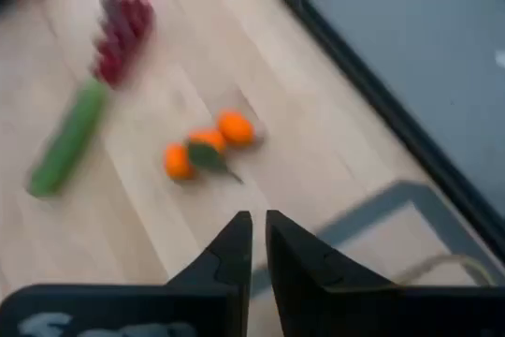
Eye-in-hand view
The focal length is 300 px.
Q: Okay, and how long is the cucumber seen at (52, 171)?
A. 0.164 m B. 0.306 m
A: A.
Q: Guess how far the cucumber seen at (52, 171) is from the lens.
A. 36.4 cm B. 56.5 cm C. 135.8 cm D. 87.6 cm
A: A.
